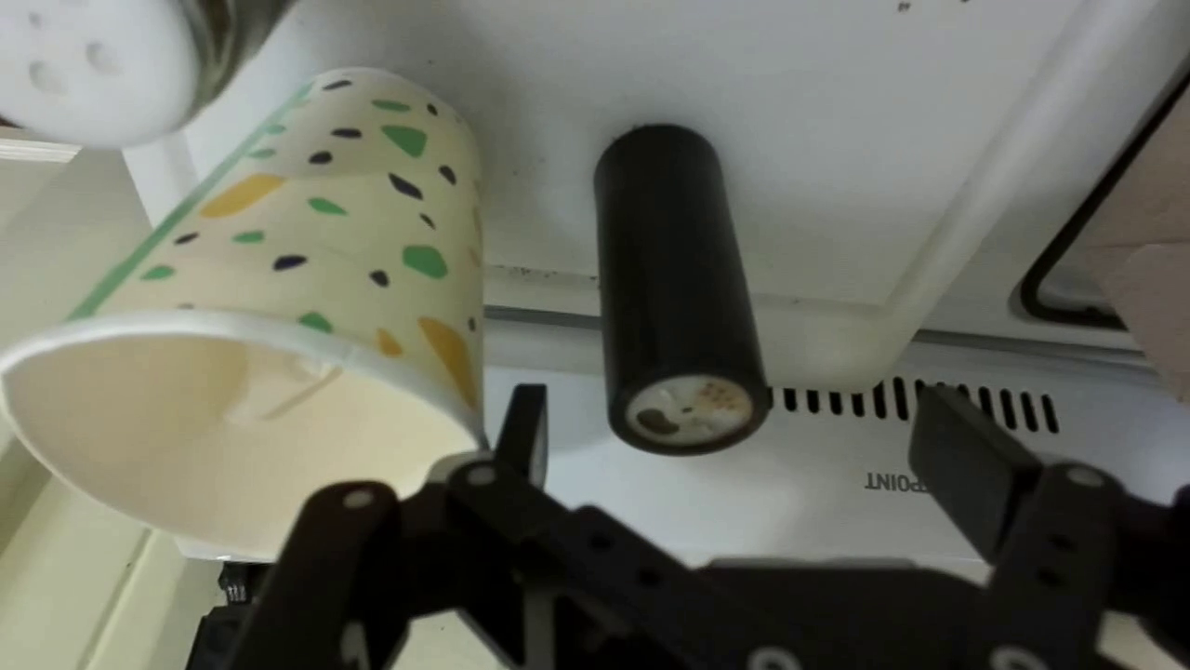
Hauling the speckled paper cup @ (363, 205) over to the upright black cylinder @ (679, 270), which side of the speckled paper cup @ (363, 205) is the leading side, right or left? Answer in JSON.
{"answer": "right"}
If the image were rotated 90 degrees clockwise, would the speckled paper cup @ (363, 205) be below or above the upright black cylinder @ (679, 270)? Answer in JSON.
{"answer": "above"}
